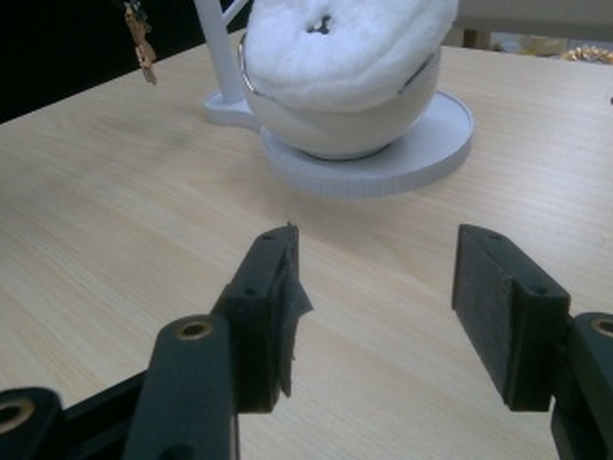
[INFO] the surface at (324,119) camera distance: 0.24 metres
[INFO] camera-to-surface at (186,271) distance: 0.25 metres
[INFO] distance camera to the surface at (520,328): 0.07 metres
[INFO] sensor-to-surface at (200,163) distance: 0.35 metres
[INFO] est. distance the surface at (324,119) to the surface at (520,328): 0.19 metres
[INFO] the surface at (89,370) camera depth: 0.21 metres
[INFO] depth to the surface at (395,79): 0.20 metres
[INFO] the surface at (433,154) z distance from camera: 0.28 metres
